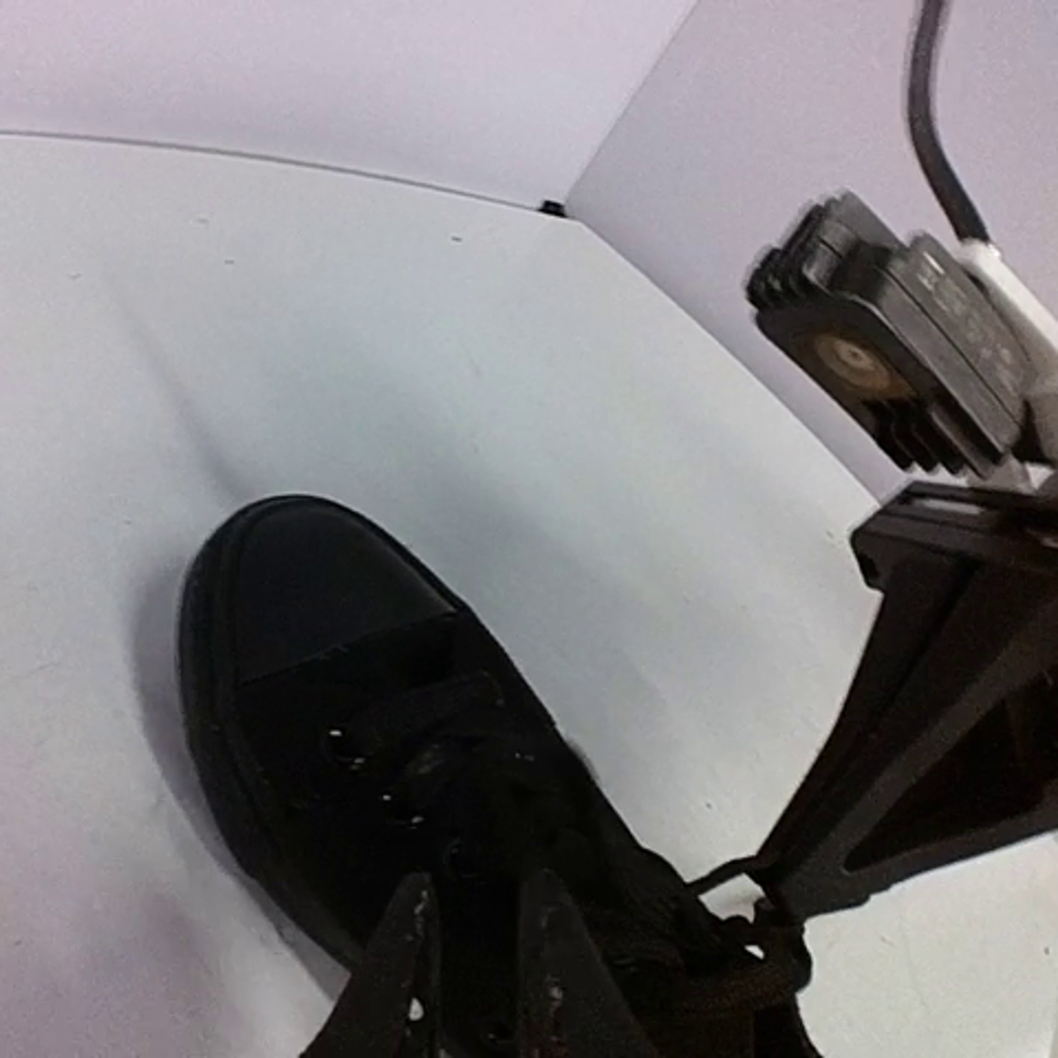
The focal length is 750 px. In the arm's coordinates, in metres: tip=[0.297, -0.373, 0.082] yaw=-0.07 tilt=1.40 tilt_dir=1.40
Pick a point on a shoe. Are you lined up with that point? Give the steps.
Shoe: pixel (371, 743)
Where the gripper would land if it went straight down: (308, 1012)
Gap right in the picture ≈ -0.009 m, ignoring height (the point only appears right of the landing spot because of the viewpoint)
Gap up in the picture ≈ 0.042 m
Picture right, in the arm's axes = (cos(yaw), sin(yaw)) = (cos(-0.07), sin(-0.07)) = (0.998, -0.070)
Picture up, in the arm's axes = (-sin(yaw), cos(yaw)) = (0.070, 0.998)
Move = gap right × picture right + gap up × picture up = -0.009 × (0.998, -0.070) + 0.042 × (0.070, 0.998) = (-0.006, 0.043) m
Target = tip + move = (0.297, -0.373) + (-0.006, 0.043) = (0.291, -0.330) m
Distance to move = √((-0.006)² + 0.043²) = 0.043 m
Lined up (within 0.02 m)? 0.043 ≥ 0.02, so no
